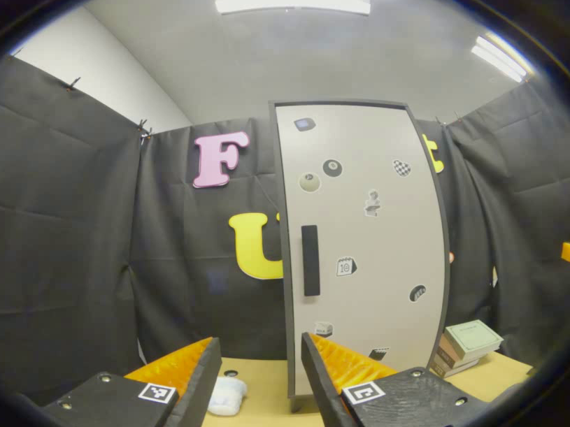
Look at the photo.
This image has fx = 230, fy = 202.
depth to the door at pixel 364,247 (cm): 41.0
dist the point at 297,217 to the point at 435,281 (cm): 34.5
sensor-to-point at 129,240 distance (cm): 85.2
